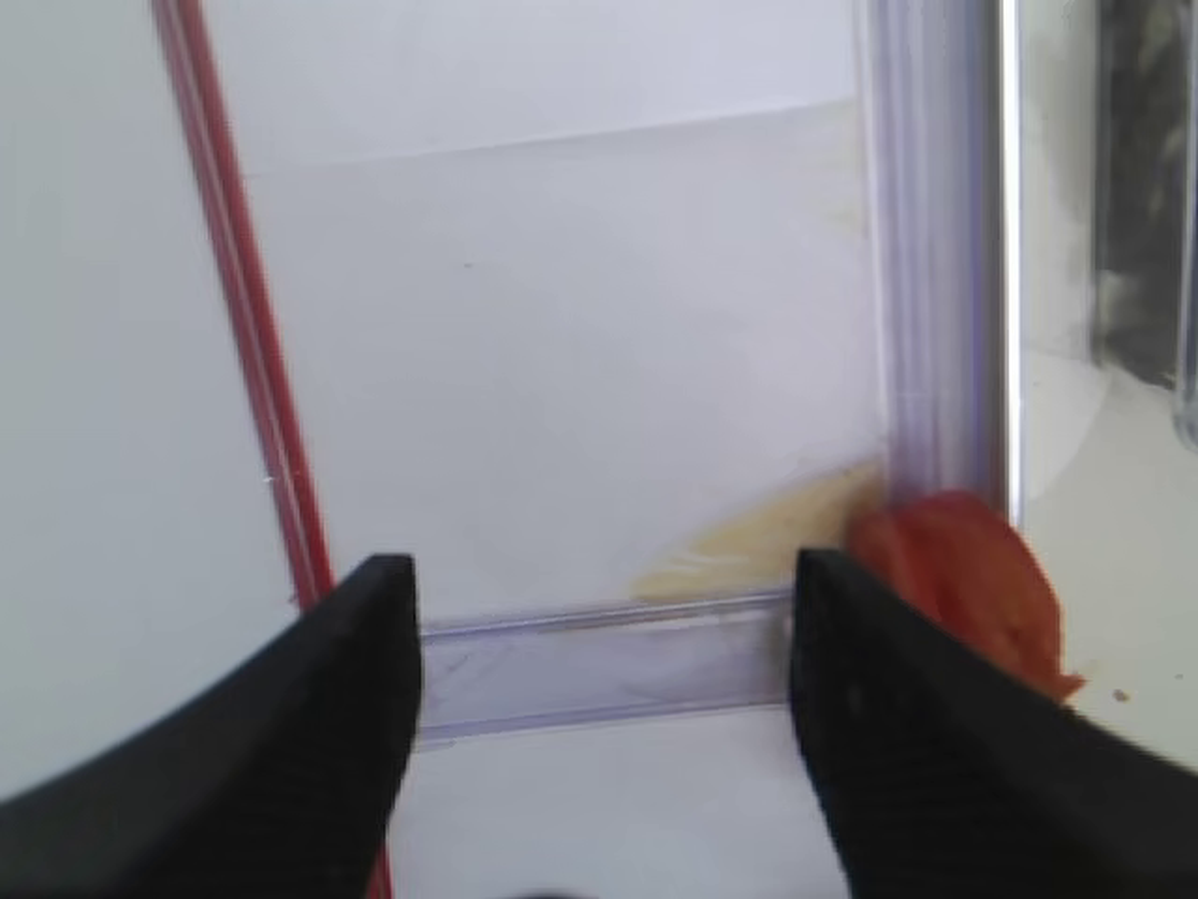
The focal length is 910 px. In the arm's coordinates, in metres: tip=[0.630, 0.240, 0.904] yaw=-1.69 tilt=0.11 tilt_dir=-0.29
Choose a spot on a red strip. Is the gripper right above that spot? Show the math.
Red strip: at (292, 515)
Going straight down, the gripper lands at: (591, 389)
Gap right in the picture ≈ -0.081 m
Gap up in the picture ≈ -0.035 m
Picture right, in the arm's axes = (cos(yaw), sin(yaw)) = (cos(-1.69), sin(-1.69)) = (-0.119, -0.993)
Picture up, in the arm's axes = (-sin(yaw), cos(yaw)) = (0.993, -0.119)
Move = gap right × picture right + gap up × picture up = -0.081 × (-0.119, -0.993) + (-0.035) × (0.993, -0.119) = (-0.025, 0.085) m
Target = tip + move = (0.630, 0.240) + (-0.025, 0.085) = (0.605, 0.325) m
Length of the move = √((-0.025)² + 0.085²) = 0.089 m
Lined up (within 0.02 m)? 0.089 ≥ 0.02, so no
